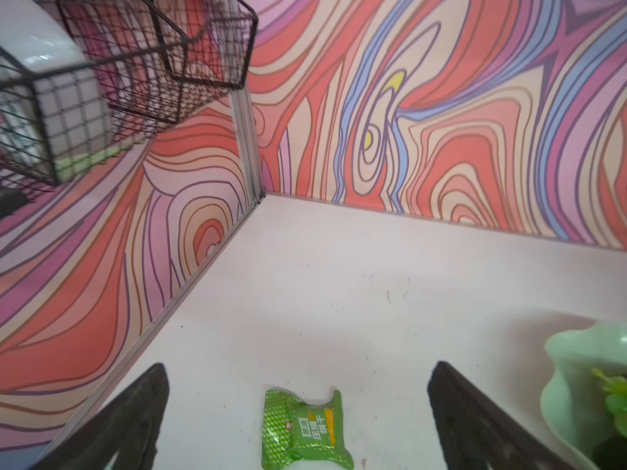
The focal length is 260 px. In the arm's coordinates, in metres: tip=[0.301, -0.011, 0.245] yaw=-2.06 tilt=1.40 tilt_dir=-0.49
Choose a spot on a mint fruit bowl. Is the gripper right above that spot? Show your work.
Mint fruit bowl: at (573, 394)
Spot straight below the gripper: below the picture
Gap right in the picture ≈ 0.269 m
Gap up in the picture ≈ 0.069 m
Picture right, in the arm's axes = (cos(yaw), sin(yaw)) = (cos(-2.06), sin(-2.06)) = (-0.470, -0.883)
Picture up, in the arm's axes = (-sin(yaw), cos(yaw)) = (0.883, -0.470)
Move = gap right × picture right + gap up × picture up = 0.269 × (-0.470, -0.883) + 0.069 × (0.883, -0.470) = (-0.066, -0.270) m
Target = tip + move = (0.301, -0.011) + (-0.066, -0.270) = (0.235, -0.281) m
Length of the move = √((-0.066)² + (-0.270)²) = 0.278 m
Lined up (within 0.02 m)? 0.278 ≥ 0.02, so no
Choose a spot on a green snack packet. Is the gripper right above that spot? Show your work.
Green snack packet: at (303, 429)
Spot straight below the gripper: below the picture
Gap right in the picture ≈ 0.003 m
Gap up in the picture ≈ 0.057 m
Picture right, in the arm's axes = (cos(yaw), sin(yaw)) = (cos(-2.06), sin(-2.06)) = (-0.470, -0.883)
Picture up, in the arm's axes = (-sin(yaw), cos(yaw)) = (0.883, -0.470)
Move = gap right × picture right + gap up × picture up = 0.003 × (-0.470, -0.883) + 0.057 × (0.883, -0.470) = (0.049, -0.029) m
Target = tip + move = (0.301, -0.011) + (0.049, -0.029) = (0.350, -0.040) m
Length of the move = √(0.049² + (-0.029)²) = 0.057 m
Lined up (within 0.02 m)? 0.057 ≥ 0.02, so no
